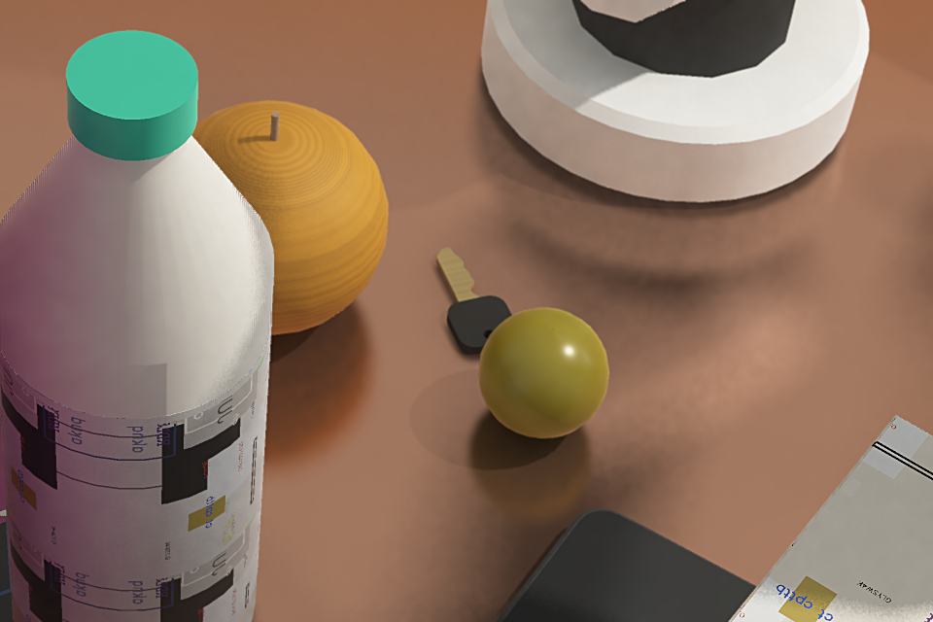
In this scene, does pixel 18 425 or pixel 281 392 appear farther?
pixel 281 392

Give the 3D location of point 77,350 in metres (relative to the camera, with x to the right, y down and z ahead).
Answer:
(-0.092, 0.009, 0.607)

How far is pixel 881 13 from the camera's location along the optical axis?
37.01 inches

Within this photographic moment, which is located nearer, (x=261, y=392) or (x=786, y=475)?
(x=261, y=392)

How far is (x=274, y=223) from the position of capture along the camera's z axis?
0.758 m

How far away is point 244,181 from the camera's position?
760mm

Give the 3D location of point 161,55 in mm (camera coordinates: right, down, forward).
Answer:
(-70, -59, 591)

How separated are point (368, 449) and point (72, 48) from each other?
0.662 ft

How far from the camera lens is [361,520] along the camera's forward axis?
0.760 metres

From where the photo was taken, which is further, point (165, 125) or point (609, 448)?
point (609, 448)

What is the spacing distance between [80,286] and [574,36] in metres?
0.302

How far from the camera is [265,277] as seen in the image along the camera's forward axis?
2.058 ft

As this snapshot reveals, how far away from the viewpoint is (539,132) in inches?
33.94

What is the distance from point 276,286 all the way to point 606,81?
0.150m

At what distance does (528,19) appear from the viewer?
0.866m

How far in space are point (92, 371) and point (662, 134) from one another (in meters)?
0.284

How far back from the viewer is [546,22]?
0.865 m

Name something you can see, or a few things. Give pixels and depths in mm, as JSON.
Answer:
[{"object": "bottle", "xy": [133, 358], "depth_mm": 607}]
